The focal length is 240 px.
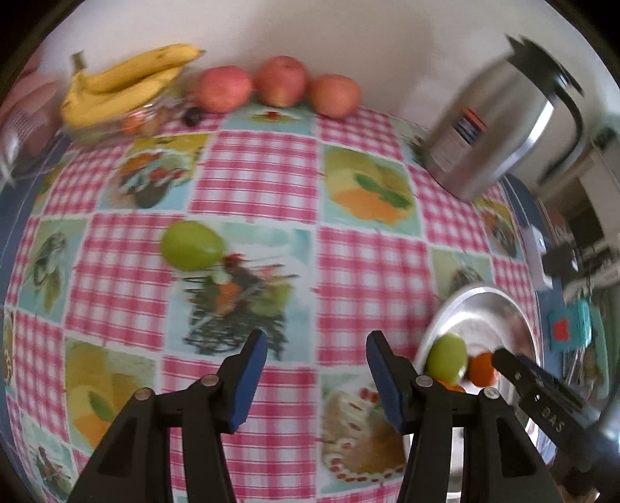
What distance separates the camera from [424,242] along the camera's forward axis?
0.238 metres

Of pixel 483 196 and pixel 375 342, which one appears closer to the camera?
pixel 375 342

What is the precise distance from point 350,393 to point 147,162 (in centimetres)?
30.9

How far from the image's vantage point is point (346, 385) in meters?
0.173

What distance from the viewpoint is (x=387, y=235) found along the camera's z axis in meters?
0.229

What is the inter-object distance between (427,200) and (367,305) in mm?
164

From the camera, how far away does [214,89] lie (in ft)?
0.671

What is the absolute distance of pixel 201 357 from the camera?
0.514 feet

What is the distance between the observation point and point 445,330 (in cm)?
20.3

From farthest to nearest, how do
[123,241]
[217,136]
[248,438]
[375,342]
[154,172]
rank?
[217,136], [154,172], [123,241], [248,438], [375,342]

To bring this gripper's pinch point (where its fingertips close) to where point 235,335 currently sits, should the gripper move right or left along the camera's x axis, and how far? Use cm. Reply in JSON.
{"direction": "left", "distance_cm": 6.0}

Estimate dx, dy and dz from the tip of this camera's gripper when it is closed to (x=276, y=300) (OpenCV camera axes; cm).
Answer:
(-2.9, -1.3, 5.5)

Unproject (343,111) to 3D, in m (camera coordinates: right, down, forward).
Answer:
(0.039, -0.215, 0.264)

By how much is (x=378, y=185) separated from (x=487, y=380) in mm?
241

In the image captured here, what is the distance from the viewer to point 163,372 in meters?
0.144

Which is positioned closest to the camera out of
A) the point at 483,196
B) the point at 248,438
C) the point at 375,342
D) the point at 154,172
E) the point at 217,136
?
the point at 375,342

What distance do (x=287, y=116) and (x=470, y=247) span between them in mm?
293

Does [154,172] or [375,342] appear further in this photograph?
[154,172]

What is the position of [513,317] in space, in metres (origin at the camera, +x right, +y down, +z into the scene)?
(0.244, 0.056, 0.212)

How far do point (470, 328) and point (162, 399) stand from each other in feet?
0.894

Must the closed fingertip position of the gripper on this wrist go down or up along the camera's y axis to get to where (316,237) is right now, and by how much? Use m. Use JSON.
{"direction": "up", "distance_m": 0.065}

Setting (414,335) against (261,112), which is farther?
(261,112)

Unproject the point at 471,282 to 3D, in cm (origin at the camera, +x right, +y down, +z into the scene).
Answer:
(18.6, 1.2, 23.8)

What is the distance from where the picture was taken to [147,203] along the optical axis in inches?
7.24

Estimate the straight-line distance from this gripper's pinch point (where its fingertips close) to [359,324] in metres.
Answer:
0.073

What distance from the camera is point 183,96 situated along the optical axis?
0.228 metres

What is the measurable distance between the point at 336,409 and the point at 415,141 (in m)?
0.378
